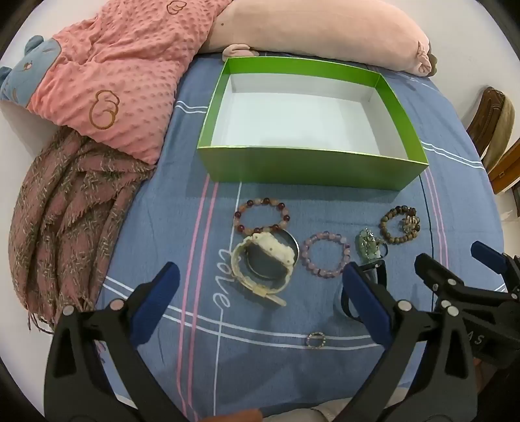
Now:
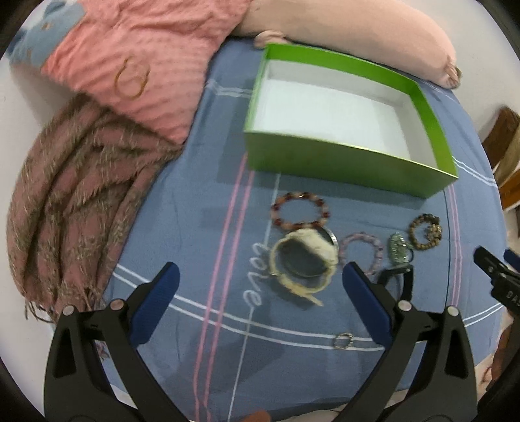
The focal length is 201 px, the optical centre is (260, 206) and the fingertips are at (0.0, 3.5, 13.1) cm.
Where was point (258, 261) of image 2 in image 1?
[224, 265]
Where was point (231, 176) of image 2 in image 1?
[198, 190]
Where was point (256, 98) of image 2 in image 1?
[213, 114]
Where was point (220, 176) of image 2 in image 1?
[188, 190]
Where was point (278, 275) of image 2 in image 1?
[241, 278]
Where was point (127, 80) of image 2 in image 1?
[100, 112]
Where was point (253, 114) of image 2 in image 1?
[210, 130]
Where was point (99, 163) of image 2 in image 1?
[84, 187]
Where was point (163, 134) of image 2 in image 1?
[137, 157]
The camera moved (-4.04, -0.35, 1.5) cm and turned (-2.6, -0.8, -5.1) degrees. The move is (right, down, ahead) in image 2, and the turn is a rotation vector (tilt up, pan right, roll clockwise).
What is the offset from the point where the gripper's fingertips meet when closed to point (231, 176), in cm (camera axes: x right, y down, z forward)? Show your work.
Same point in image 1: (198, 190)
Lens distortion: too large to triangulate
Depth by eye ~ 23.7 cm
Right of the camera ~ -3.4 cm
Down from the camera ~ -3.7 cm
From the fingertips = (right, down, depth) - fingertips = (-3.4, -3.7, 23.7) - (0.0, 3.5, 13.1) = (-3.4, -7.2, 10.6) cm
Between the fingers? no
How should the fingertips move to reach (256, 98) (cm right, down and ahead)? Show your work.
Same point in image 1: (213, 114)
Lens distortion: too large to triangulate
Depth by eye ~ 20.5 cm
Right of the camera ~ -0.4 cm
Down from the camera ~ -12.4 cm
From the fingertips = (right, down, depth) - fingertips = (-0.4, -12.4, 20.5) - (0.0, 3.5, 13.1) = (-0.4, -15.9, 7.4) cm
Between the fingers? no
